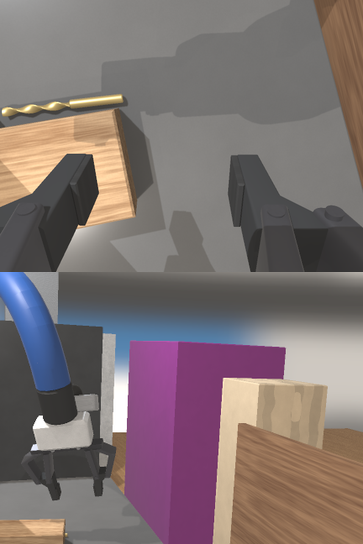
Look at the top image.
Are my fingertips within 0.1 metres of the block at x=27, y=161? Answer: yep
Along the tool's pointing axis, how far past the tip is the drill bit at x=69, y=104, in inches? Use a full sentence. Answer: Along the gripper's pointing direction, the drill bit at x=69, y=104 lies ahead of the fingertips by 2.7 inches.
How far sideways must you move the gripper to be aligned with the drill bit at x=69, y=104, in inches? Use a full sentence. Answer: Lining my fingers up with the drill bit at x=69, y=104 takes a sideways move of 2.3 inches to the left.
